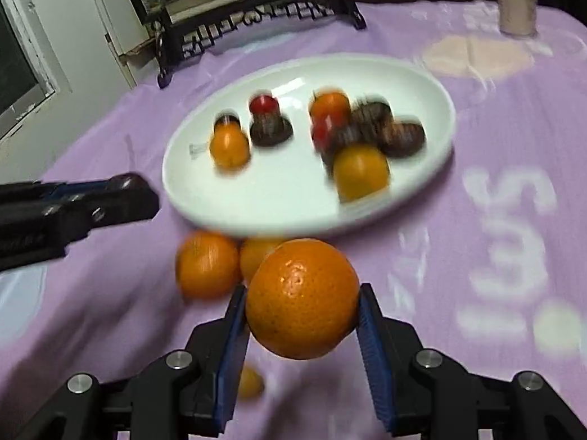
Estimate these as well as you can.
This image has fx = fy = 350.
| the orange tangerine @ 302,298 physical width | 3.6 centimeters. |
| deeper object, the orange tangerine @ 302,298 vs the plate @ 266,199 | The plate. |
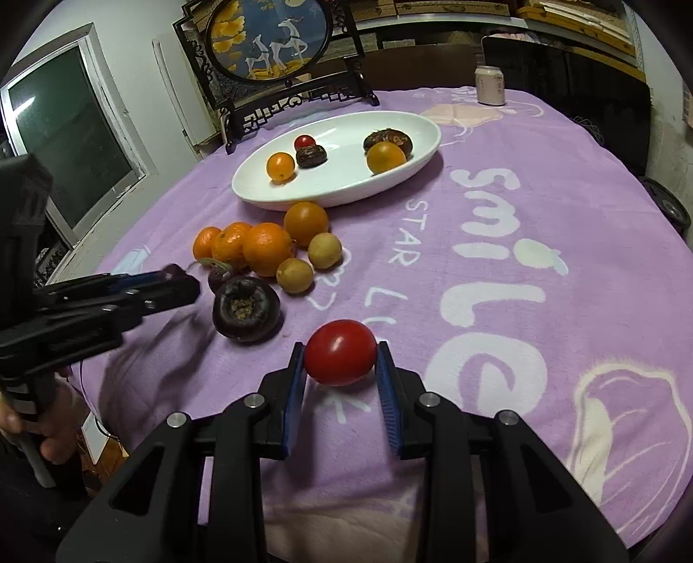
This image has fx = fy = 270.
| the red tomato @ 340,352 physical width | 3.1 centimeters. |
